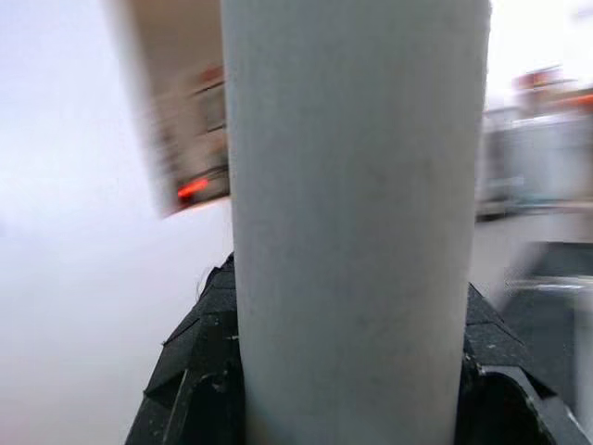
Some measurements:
In camera coordinates, the leg seen at x=357, y=213 has a depth of two inches.
Measured from the camera, point x=479, y=327 is three inches away.
Point x=294, y=422 appears at a camera distance of two inches.
